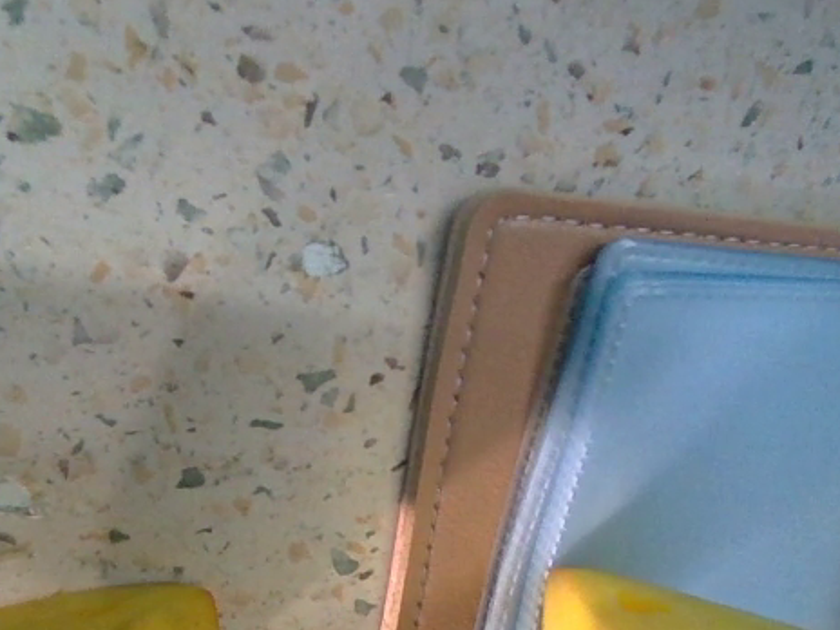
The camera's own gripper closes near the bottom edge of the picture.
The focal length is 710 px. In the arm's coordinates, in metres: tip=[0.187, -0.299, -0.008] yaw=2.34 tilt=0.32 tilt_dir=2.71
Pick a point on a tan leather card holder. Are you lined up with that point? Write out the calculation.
Tan leather card holder: pixel (520, 245)
Going straight down, the gripper lands at: (366, 601)
Error right in the image ≈ 0.017 m
Error up in the image ≈ 0.048 m
Image right, in the arm's axes = (cos(yaw), sin(yaw)) = (cos(2.34), sin(2.34)) = (-0.696, 0.718)
Image up, in the arm's axes = (-sin(yaw), cos(yaw)) = (-0.718, -0.696)
Move = error right * image right + error up * image up = 0.017 * (-0.696, 0.718) + 0.048 * (-0.718, -0.696) = (-0.046, -0.021) m
Target = tip + move = (0.187, -0.299) + (-0.046, -0.021) = (0.141, -0.320) m
Length of the move = sqrt((-0.046)^2 + (-0.021)^2) = 0.051 m
Lined up (within 0.02 m)? 0.051 >= 0.02, so no
